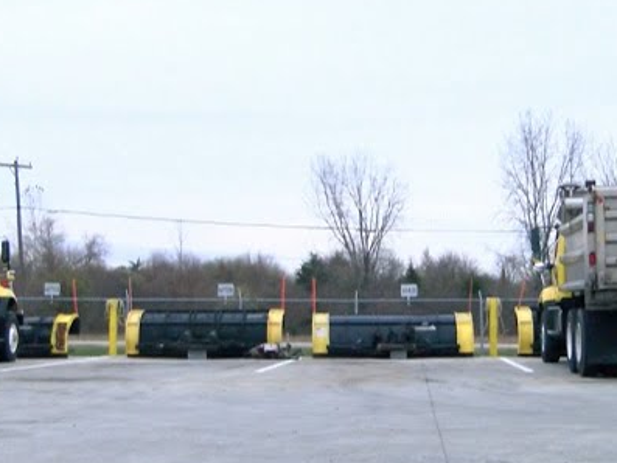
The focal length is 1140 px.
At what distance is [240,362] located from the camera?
26.7 metres

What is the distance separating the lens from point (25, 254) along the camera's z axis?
66066 millimetres

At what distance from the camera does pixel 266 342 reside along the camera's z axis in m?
28.8

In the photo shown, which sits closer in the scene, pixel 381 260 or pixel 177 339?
pixel 177 339

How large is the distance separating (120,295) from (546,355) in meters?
27.6

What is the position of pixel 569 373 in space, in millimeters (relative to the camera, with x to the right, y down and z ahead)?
(4860, 2648, 21382)

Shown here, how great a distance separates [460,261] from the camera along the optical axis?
60.1 metres

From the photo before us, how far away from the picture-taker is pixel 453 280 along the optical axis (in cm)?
5541

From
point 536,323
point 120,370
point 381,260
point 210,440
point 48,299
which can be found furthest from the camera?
point 381,260

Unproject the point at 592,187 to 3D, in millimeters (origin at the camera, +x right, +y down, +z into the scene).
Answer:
(4702, -733, 18997)

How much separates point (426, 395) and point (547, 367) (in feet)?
26.5

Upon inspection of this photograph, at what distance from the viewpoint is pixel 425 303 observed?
4220cm

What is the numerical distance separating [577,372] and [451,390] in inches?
166

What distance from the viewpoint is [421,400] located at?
15.7m

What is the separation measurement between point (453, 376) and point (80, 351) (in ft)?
50.1

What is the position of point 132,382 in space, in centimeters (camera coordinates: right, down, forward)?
(-298, 257, 1929)

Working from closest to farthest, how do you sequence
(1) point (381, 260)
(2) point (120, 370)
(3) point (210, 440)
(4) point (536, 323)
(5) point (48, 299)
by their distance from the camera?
1. (3) point (210, 440)
2. (2) point (120, 370)
3. (4) point (536, 323)
4. (5) point (48, 299)
5. (1) point (381, 260)

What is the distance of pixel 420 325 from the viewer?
2820cm

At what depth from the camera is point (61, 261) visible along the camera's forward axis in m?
65.1

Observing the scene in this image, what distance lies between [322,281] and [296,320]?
14574 mm

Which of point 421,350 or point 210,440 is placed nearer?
point 210,440

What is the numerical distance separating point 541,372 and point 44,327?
44.8ft

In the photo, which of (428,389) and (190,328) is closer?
(428,389)
